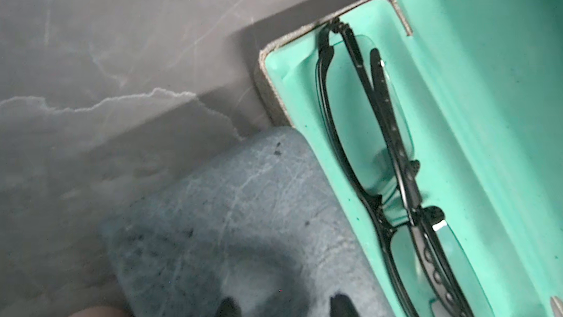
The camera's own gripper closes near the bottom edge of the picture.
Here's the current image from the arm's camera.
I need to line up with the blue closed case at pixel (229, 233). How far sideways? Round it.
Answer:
It comes to 2 centimetres to the left.
